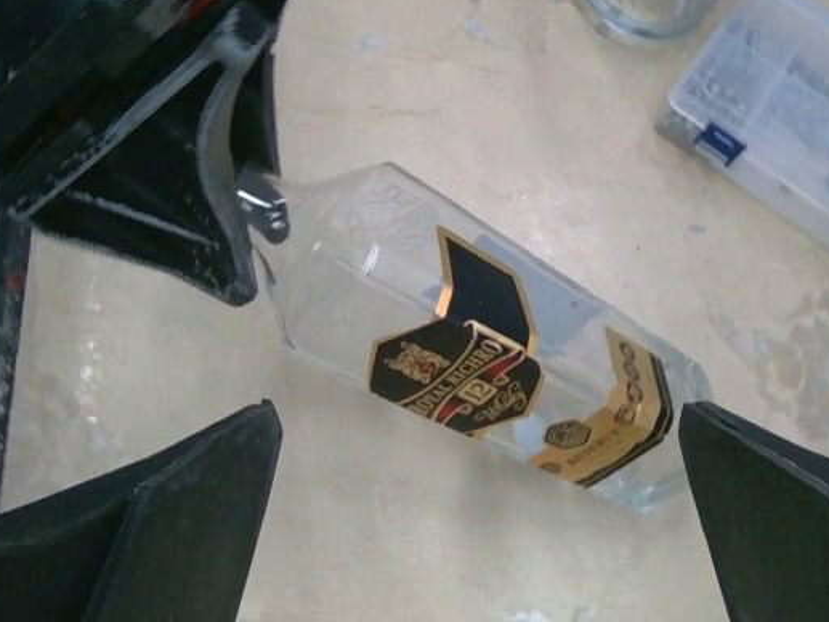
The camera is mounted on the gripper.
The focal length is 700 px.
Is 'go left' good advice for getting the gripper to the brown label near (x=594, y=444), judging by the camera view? no
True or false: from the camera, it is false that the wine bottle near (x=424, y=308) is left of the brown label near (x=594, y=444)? false
